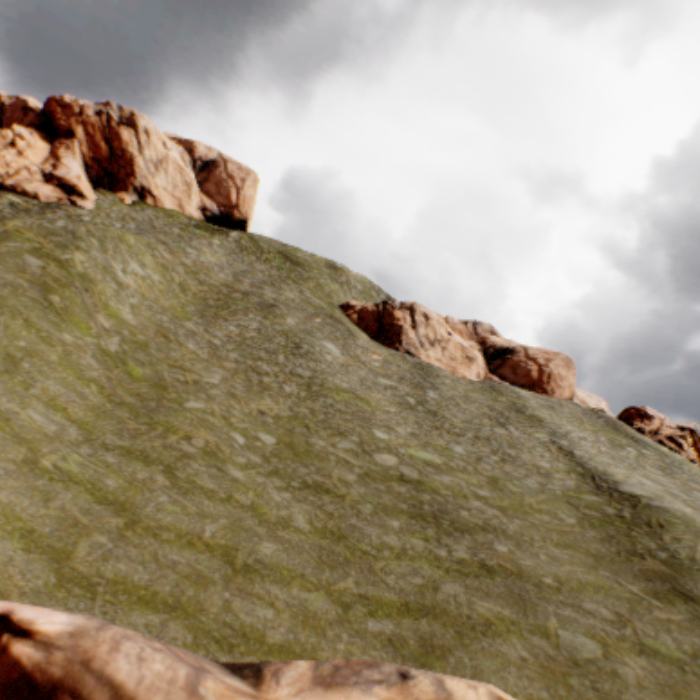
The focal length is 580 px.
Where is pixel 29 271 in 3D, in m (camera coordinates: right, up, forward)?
(-14.49, 3.40, 27.44)

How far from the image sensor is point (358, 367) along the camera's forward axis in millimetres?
42647

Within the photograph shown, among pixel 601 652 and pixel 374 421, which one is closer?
pixel 601 652

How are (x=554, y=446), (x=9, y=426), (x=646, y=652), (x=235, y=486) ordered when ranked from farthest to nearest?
(x=554, y=446)
(x=235, y=486)
(x=9, y=426)
(x=646, y=652)

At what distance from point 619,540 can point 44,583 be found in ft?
67.8

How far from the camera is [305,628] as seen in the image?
13184 millimetres

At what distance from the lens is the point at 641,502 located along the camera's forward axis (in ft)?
87.4

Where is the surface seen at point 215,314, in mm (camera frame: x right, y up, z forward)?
(-9348, 2257, 41502)

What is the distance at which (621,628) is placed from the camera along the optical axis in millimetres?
15772

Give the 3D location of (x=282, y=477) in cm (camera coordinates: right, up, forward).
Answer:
(-255, -495, 2188)

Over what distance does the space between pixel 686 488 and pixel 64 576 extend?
3609cm

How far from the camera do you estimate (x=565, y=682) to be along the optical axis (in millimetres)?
12940

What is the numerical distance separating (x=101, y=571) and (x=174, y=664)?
22.8 feet

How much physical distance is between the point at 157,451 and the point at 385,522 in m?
8.36

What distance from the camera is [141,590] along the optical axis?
12.6 m

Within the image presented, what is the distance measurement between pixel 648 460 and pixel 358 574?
3092 cm

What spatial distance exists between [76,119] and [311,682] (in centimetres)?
7235

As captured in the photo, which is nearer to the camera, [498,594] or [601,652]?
[601,652]

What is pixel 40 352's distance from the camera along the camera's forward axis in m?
21.8

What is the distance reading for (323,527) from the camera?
18.8 m

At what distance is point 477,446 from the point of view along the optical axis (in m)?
32.6

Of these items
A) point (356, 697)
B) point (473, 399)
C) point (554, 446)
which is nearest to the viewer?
point (356, 697)

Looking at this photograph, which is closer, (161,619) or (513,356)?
(161,619)
